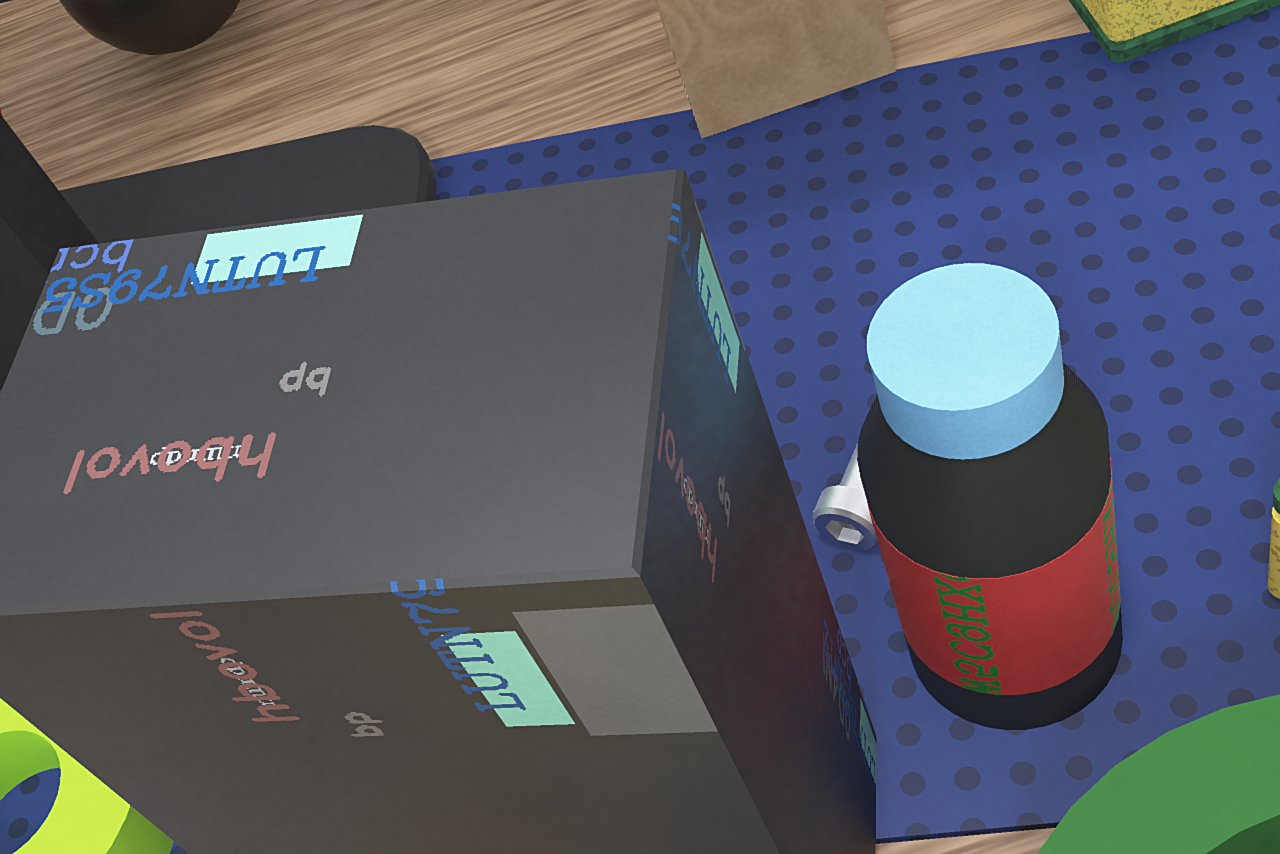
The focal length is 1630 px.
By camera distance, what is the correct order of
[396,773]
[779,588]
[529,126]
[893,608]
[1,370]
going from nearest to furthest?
[396,773], [779,588], [893,608], [1,370], [529,126]

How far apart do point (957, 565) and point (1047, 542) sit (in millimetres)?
15

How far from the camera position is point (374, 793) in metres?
0.22

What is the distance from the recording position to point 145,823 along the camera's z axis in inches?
13.59

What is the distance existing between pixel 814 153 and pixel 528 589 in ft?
0.91

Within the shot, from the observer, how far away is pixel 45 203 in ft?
1.35

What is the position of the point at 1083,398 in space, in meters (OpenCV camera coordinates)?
(0.074, -0.005, 0.270)

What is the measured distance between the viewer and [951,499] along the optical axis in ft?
0.87

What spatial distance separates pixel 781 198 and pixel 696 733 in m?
0.25

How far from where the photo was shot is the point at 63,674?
200 millimetres

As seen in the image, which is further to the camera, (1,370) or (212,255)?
(1,370)

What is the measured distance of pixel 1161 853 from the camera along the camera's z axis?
0.826 ft

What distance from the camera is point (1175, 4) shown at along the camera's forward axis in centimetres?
40.8

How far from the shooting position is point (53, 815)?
34.4cm

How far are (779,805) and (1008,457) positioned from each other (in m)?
0.07

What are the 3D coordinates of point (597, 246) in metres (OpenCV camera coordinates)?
(-0.005, -0.022, 0.198)

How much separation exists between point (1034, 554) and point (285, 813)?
12.7 centimetres

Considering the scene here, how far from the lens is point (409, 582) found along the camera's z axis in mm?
175

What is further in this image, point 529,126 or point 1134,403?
point 529,126

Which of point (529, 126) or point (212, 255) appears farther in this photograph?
point (529, 126)

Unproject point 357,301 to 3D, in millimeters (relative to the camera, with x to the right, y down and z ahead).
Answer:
(-35, -16, 203)

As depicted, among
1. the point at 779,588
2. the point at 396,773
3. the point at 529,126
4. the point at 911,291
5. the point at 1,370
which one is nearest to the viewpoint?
the point at 396,773

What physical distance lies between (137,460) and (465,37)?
1.091ft
